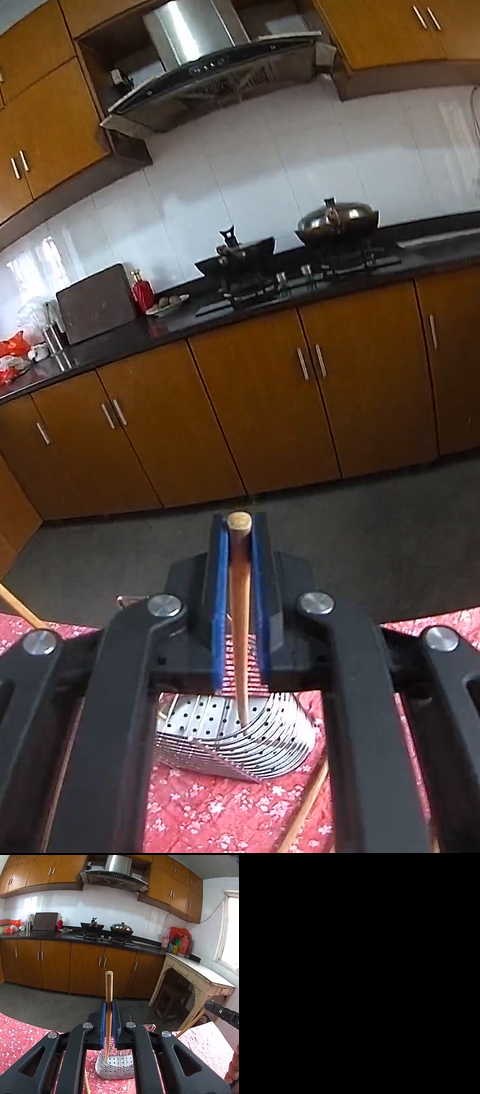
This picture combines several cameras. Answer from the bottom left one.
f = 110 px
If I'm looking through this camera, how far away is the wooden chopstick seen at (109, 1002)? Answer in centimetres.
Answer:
approximately 12 centimetres
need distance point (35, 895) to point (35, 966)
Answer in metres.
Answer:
approximately 1.28 metres
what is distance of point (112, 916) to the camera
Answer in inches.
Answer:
approximately 63 inches
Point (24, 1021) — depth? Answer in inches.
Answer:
approximately 31 inches
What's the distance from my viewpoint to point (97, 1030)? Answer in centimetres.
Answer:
approximately 7 centimetres
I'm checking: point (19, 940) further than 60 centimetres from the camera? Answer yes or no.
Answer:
yes
